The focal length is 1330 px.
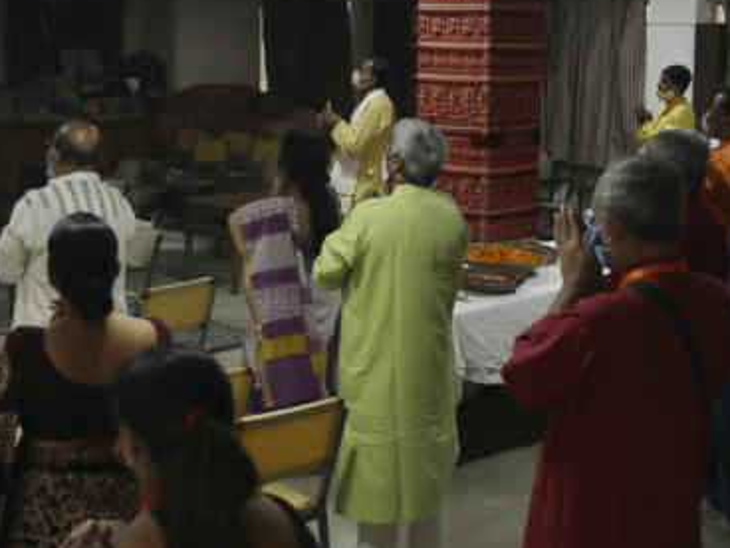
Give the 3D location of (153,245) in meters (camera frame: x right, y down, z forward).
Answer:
(-1.13, -0.15, 7.12)

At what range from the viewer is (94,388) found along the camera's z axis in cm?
278

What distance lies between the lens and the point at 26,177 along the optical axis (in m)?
8.49

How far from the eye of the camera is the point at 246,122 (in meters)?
13.1

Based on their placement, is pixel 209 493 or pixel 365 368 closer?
pixel 209 493

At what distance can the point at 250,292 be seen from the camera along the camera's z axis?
188 inches

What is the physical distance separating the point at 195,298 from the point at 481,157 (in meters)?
2.44

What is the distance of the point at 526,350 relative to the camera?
107 inches

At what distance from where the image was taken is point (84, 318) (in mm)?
2852

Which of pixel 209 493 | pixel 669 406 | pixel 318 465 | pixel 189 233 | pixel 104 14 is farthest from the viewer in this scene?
pixel 104 14

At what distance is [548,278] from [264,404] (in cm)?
190

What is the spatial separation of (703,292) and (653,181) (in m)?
0.25

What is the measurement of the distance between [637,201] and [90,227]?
1.15m

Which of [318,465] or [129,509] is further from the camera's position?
[318,465]

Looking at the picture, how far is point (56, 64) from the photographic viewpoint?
1377 centimetres

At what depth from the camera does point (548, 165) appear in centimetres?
1177

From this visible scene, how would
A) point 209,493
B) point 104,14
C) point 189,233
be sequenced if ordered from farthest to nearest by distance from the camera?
point 104,14
point 189,233
point 209,493

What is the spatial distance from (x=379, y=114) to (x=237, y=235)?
2267 millimetres

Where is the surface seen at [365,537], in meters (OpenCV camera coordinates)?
(0.00, 0.84, 4.23)

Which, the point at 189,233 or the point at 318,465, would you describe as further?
the point at 189,233

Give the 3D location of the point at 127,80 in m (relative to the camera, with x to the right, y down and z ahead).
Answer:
(-2.47, -2.01, 13.95)

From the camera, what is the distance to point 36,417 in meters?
2.78

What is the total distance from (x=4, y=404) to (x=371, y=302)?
4.95 feet
